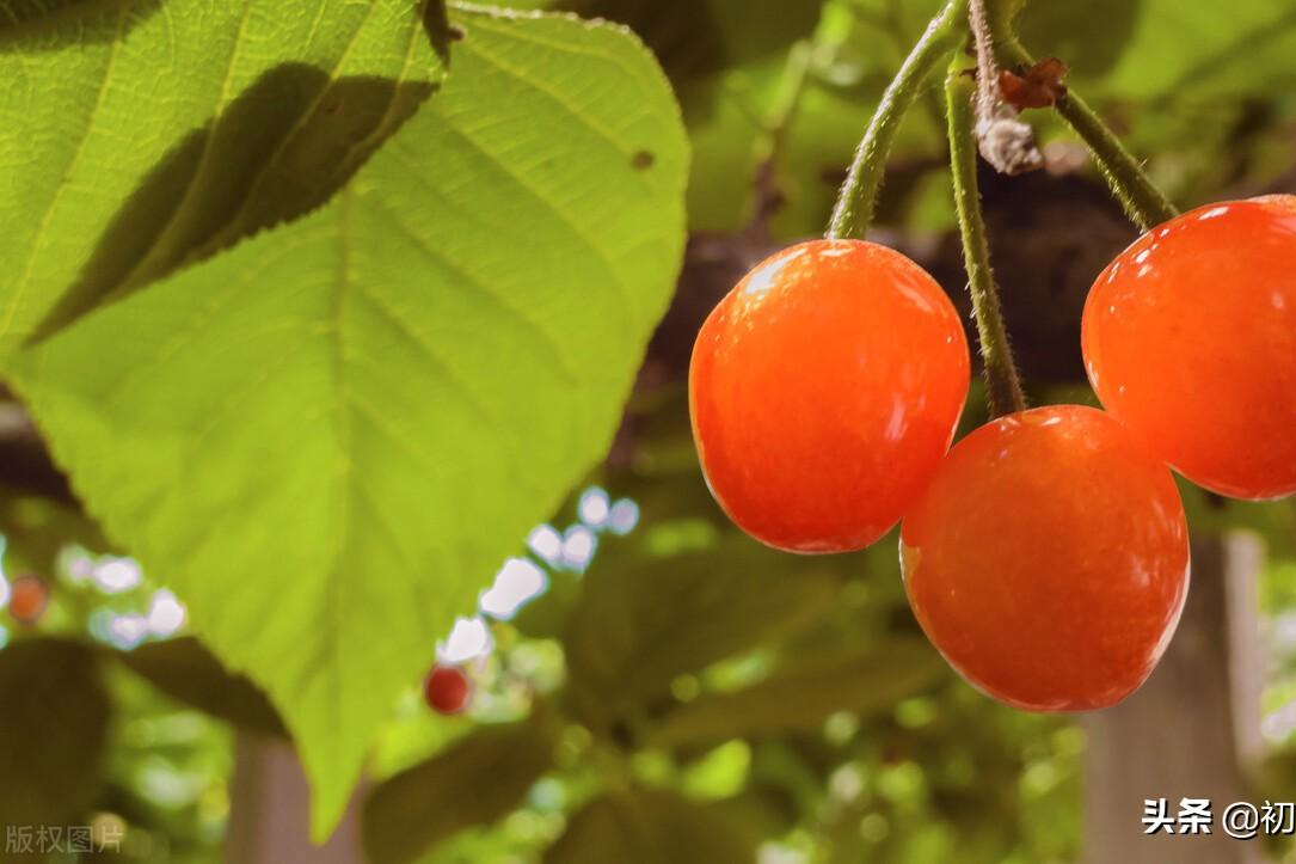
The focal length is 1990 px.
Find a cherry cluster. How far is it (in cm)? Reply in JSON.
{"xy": [1051, 483], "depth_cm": 11.5}
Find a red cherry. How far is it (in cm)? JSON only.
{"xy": [1248, 344], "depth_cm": 11.3}
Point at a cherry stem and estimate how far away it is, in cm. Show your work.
Location: (977, 247)
Endpoints: (952, 63), (1003, 414)
Size in pixels = √((1003 - 952)² + (414 - 63)²) = 355 px
True size ≈ 2.2 cm
Distance = focal length × true size / size in pixels = 1990 × 2.2 / 355 = 12.3 cm
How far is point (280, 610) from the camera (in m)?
0.16
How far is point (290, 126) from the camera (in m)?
0.13
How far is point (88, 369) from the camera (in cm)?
16.3
